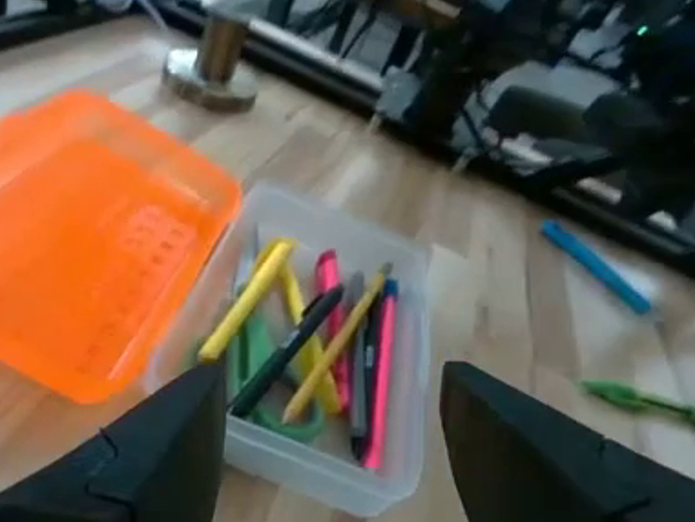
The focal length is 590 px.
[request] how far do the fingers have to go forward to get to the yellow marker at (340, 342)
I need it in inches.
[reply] roughly 8.3in
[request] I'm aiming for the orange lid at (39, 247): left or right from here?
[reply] left
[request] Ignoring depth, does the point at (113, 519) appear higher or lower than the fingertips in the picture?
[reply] lower
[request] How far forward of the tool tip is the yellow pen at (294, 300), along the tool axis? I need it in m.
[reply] roughly 0.243m
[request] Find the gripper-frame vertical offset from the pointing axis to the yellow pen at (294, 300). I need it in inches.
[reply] 2.9in down
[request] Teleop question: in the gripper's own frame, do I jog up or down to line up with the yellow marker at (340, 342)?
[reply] down
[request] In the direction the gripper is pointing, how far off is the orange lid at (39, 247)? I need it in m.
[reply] roughly 0.226m
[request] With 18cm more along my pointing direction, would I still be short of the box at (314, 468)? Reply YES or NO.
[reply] NO
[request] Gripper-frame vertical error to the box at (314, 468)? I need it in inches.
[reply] 4.0in down
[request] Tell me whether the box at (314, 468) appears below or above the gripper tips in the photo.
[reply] below
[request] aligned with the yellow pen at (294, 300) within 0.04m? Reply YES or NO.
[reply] NO
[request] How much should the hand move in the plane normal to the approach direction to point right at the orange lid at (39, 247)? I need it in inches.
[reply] 6.0in left / 1.4in down
